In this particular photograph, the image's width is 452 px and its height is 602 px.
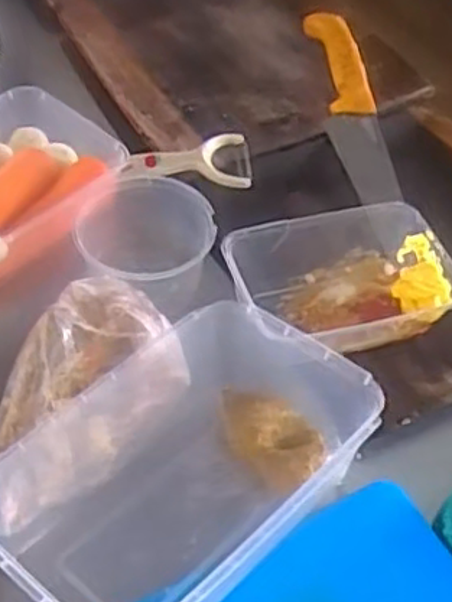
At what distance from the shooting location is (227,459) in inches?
23.74

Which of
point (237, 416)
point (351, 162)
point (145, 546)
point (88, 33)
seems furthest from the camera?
point (88, 33)

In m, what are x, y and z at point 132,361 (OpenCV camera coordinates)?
(-0.066, 0.043, 0.583)

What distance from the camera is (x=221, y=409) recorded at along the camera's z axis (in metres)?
0.622

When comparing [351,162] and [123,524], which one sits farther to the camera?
[351,162]

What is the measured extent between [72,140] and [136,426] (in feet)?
1.067

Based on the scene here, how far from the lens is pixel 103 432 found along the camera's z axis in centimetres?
58.5

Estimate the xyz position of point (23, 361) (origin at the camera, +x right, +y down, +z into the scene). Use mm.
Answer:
(-152, 46, 620)

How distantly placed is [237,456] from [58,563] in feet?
0.477

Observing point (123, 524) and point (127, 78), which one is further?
point (127, 78)

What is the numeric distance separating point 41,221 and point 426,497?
38.0 centimetres

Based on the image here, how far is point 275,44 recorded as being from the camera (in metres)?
0.946

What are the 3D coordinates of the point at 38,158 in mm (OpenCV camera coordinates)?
(-170, -128, 758)

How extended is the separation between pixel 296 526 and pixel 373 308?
0.207 metres

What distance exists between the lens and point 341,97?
0.851 metres

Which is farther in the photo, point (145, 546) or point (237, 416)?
point (237, 416)

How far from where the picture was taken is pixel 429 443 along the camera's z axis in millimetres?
664

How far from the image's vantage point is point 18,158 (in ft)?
2.447

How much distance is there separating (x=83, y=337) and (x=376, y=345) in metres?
0.234

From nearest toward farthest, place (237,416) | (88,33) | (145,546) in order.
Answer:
1. (145,546)
2. (237,416)
3. (88,33)

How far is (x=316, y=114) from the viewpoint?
2.836ft

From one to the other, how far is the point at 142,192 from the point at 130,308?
0.159 metres

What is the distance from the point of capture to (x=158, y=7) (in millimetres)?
956
